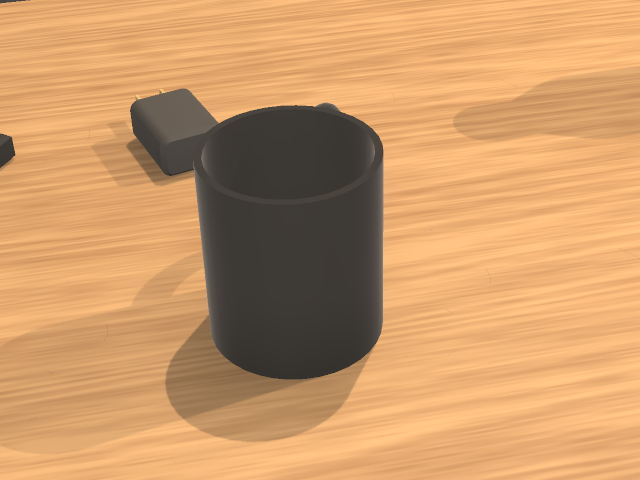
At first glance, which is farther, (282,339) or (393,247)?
(393,247)

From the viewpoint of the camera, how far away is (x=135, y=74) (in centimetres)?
63.4

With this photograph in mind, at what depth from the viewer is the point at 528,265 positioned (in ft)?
1.596

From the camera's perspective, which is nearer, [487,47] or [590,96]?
[590,96]

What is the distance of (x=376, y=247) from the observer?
0.423 meters

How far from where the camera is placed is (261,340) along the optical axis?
1.396 ft

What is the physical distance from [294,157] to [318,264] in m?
0.063

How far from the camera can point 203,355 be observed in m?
0.446

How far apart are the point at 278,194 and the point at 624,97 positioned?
225 mm

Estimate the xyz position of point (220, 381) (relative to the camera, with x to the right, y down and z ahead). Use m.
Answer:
(-0.036, 0.052, 0.434)

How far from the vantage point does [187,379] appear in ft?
1.428

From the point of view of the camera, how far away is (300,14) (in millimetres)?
690

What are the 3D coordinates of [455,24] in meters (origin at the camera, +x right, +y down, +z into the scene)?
(0.077, -0.123, 0.674)

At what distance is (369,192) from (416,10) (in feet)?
1.024

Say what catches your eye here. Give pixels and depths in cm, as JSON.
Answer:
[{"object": "charger", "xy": [170, 128], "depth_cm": 54.3}]

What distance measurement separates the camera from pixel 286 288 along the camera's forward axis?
0.409 m

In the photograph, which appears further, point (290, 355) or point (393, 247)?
point (393, 247)
